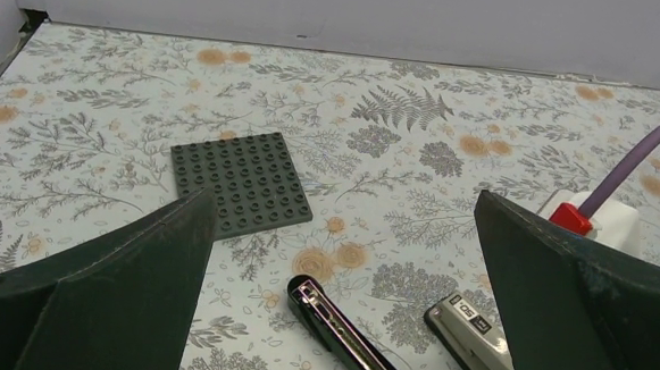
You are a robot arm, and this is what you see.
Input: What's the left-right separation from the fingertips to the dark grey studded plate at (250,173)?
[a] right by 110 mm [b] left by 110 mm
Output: b
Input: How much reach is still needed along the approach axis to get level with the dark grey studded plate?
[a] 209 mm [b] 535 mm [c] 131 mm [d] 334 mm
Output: a
